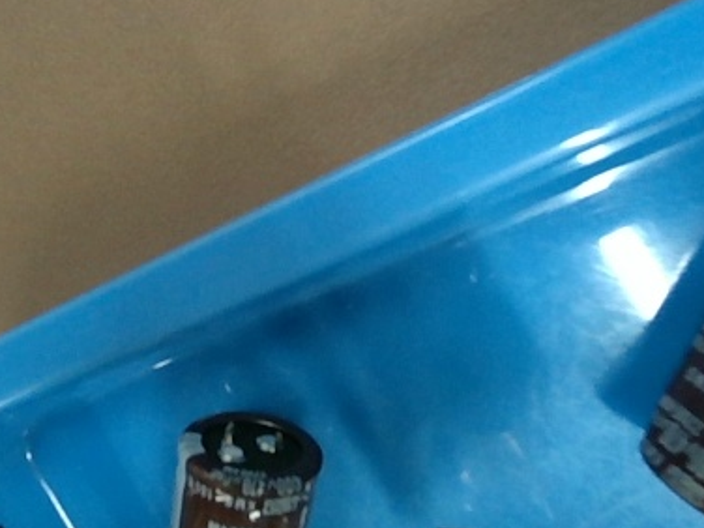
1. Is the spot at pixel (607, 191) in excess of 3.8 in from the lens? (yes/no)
yes
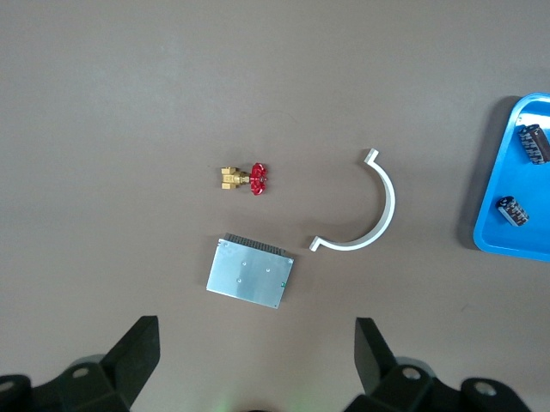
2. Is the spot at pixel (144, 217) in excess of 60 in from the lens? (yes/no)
no
